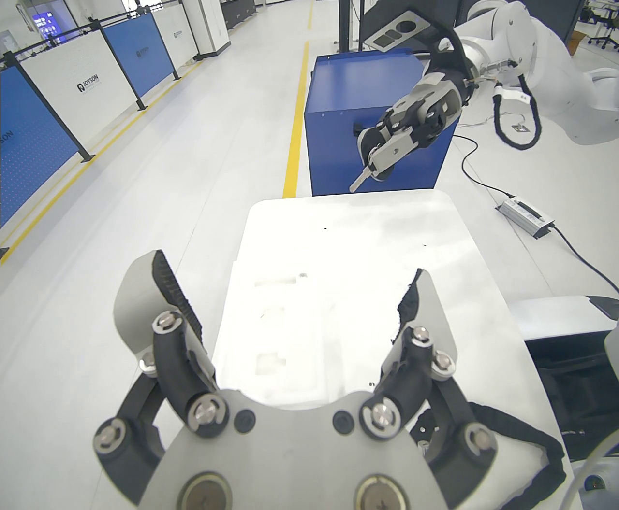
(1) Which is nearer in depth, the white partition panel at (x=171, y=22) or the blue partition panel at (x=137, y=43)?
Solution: blue partition panel
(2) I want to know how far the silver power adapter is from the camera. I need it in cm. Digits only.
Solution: 121.4
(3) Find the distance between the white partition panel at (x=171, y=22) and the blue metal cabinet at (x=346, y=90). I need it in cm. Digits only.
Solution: 564.0
